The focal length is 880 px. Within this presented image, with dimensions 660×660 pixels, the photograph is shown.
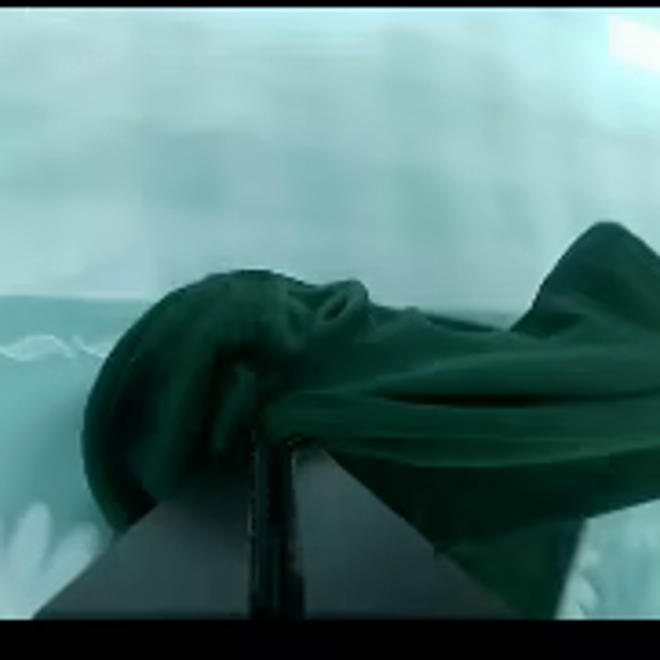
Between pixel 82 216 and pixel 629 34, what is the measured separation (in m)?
0.48

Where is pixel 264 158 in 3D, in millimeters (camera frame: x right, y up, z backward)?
(-32, 83, -420)

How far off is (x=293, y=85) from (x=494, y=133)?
0.16 meters

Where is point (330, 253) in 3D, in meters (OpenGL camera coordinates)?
(0.000, 0.038, -0.436)

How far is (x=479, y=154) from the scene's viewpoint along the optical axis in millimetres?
530

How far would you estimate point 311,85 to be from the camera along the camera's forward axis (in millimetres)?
450

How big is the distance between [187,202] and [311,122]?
0.09 m

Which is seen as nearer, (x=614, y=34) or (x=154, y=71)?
(x=154, y=71)

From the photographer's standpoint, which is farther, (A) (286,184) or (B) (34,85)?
(A) (286,184)

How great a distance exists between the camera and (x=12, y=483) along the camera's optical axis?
0.31 metres

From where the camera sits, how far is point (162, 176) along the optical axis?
1.247 ft

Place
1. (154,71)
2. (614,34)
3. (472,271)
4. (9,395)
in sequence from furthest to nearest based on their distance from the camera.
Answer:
(614,34), (472,271), (154,71), (9,395)

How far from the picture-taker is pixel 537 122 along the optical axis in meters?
0.58

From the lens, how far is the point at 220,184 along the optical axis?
40.0 cm

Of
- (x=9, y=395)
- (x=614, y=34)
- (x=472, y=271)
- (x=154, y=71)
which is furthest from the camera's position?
(x=614, y=34)

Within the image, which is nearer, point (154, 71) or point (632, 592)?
point (154, 71)

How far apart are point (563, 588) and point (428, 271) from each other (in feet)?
0.66

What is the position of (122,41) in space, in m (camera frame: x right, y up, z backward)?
(-0.091, 0.127, -0.382)

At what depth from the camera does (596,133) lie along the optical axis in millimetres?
617

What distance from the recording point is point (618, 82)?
0.65 meters

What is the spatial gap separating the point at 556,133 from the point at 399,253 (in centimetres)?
18.7

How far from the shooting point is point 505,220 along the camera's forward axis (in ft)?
1.75

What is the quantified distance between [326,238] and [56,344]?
15.5cm
